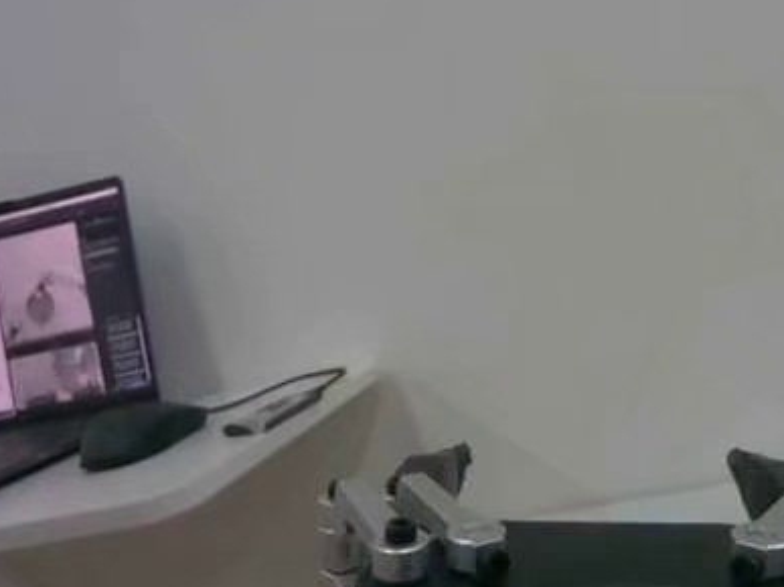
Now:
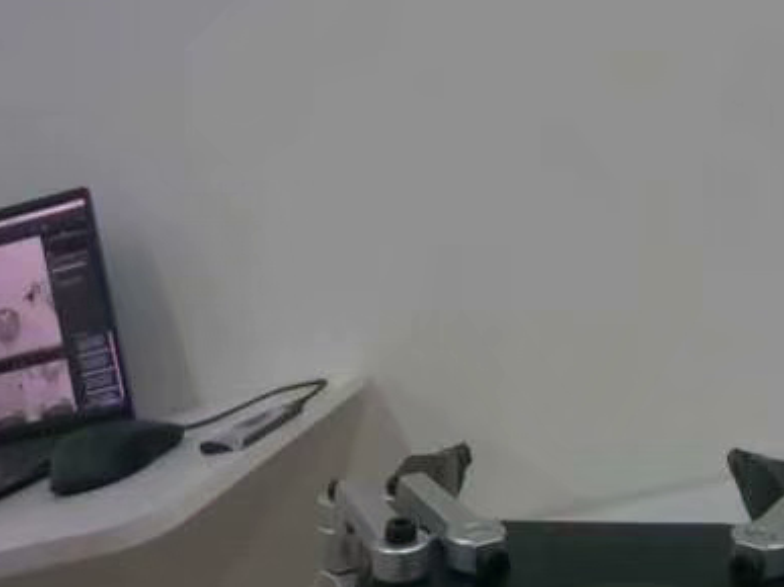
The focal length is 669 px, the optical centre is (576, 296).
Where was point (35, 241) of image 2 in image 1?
[70, 227]
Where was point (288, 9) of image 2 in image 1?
[317, 5]
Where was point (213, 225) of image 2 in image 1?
[239, 215]
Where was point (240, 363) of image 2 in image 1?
[261, 350]
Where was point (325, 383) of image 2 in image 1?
[344, 372]
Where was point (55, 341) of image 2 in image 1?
[87, 323]
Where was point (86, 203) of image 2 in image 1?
[119, 191]
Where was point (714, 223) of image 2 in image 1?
[729, 225]
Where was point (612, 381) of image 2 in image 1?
[625, 378]
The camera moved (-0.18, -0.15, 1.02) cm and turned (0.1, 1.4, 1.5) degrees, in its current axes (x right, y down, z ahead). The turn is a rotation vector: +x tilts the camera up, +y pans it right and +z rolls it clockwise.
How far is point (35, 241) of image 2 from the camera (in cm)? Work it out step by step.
Match in image 1: (70, 227)
Lens distortion: too large to triangulate
Estimated depth ~ 70.4 cm
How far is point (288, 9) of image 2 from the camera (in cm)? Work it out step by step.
Match in image 1: (317, 5)
Lens distortion: small
Without the rotation = (317, 5) rotated by (-0.1, -1.4, -1.5) degrees = (291, 11)
Disparity in x = 291 - 288 = 3 px, too small to triangulate
Estimated depth ~ 69.4 cm
